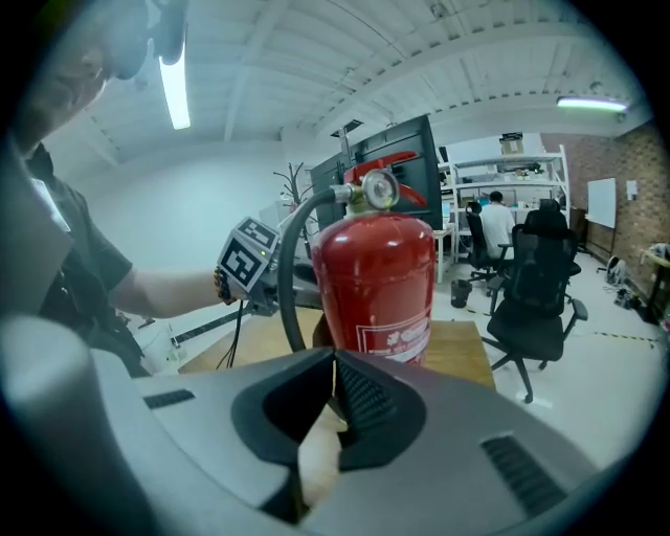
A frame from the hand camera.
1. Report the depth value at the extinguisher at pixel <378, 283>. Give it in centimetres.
11.3 centimetres.
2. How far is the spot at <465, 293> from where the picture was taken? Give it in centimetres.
140.1 centimetres.
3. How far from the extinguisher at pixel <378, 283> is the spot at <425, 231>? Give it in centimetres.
5.9 centimetres.
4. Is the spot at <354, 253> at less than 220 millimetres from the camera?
Yep.
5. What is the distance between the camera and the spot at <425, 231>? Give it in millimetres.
118 millimetres.
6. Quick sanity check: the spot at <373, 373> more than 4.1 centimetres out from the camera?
Yep.
